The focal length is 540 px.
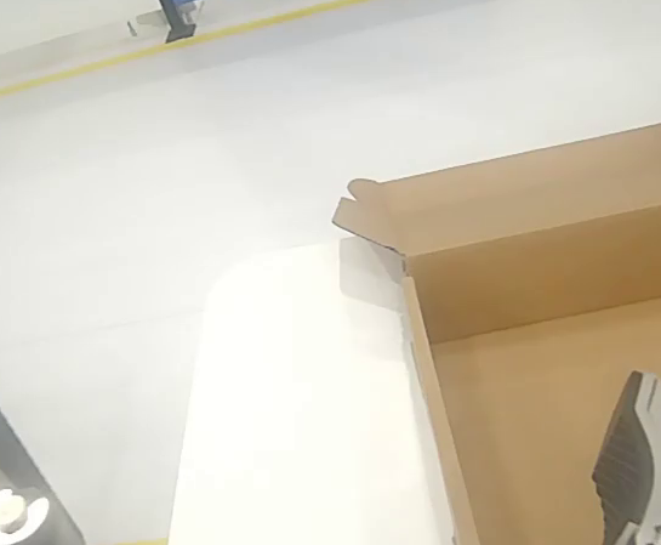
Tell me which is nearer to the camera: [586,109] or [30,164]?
[586,109]

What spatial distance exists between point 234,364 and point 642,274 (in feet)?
1.03

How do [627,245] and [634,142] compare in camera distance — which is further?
[634,142]

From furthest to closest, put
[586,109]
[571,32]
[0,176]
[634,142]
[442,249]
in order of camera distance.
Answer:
[0,176] → [571,32] → [586,109] → [634,142] → [442,249]

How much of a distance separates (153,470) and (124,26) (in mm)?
2400

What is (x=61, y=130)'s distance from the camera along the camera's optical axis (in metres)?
2.43

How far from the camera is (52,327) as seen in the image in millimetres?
1524

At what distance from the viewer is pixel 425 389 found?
0.961ft

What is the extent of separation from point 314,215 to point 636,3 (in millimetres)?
1465

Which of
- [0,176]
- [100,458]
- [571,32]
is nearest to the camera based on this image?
[100,458]

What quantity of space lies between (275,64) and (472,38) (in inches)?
31.25

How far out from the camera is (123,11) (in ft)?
8.91

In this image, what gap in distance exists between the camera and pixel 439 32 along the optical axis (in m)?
2.26

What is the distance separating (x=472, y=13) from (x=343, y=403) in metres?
2.29

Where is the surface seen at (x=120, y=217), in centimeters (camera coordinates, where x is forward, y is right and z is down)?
(183.3, -68.6, -15.9)

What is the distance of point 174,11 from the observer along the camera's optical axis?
104.24 inches

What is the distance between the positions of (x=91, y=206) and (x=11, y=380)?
716mm

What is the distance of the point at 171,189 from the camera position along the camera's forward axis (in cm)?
188.6

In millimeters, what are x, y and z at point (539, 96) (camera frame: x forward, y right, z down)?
(1734, 639, -515)

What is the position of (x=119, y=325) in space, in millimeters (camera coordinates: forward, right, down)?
(1474, -572, 158)

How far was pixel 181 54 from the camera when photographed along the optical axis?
8.885 feet

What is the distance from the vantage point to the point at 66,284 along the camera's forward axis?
164.6 cm

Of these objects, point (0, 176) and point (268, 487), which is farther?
point (0, 176)
